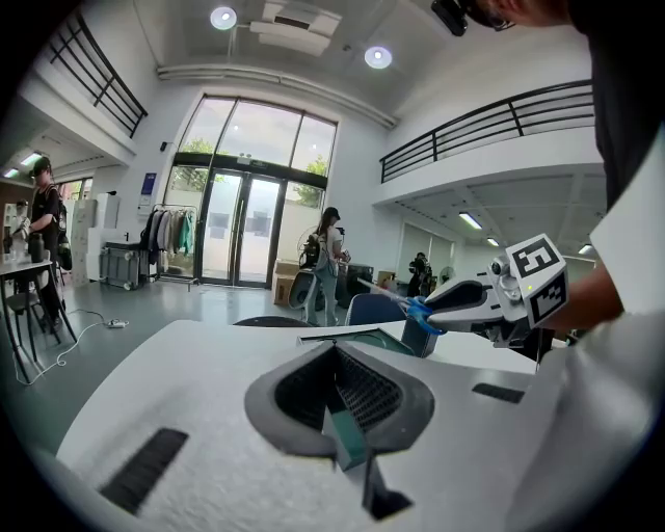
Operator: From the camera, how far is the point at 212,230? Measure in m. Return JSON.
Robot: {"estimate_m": 2.8}
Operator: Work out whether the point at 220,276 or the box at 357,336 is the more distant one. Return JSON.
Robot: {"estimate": "point at 220,276"}
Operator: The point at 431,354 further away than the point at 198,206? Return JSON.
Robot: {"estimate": false}
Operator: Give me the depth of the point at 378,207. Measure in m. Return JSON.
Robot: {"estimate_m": 4.0}
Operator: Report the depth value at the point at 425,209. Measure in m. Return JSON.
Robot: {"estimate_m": 4.1}
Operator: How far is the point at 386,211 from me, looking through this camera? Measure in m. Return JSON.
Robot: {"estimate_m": 4.1}
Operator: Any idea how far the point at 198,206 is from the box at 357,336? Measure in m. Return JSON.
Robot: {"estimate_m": 3.8}
